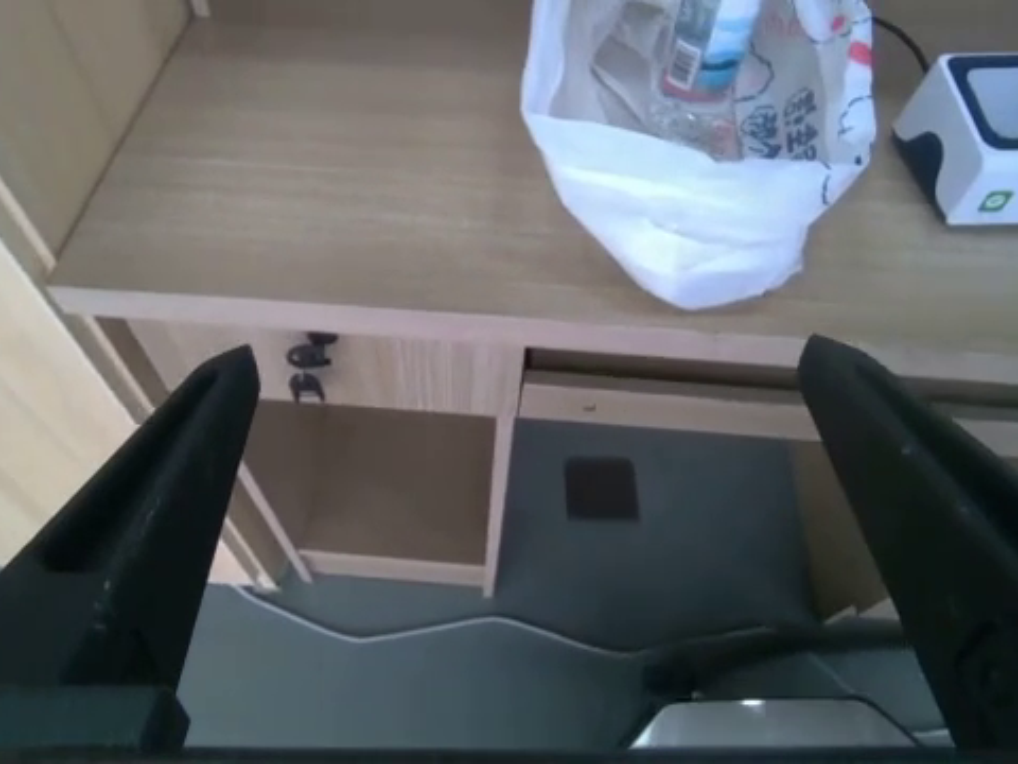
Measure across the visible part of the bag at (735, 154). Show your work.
Real span ≈ 19.6 cm
Opposite edges: (543, 154), (868, 154)
Span in pixels = 868 - 543 = 325 px
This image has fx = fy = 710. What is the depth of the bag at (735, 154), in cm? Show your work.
Distance from the camera = focal length * real span / span in pixels = 710 * 19.6 / 325 = 42.8 cm
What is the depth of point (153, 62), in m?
0.562
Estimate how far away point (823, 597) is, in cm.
99.6
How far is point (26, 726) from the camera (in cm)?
6.4
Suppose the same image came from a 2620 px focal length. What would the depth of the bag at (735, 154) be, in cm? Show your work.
Distance from the camera = focal length * real span / span in pixels = 2620 * 19.6 / 325 = 158.0 cm
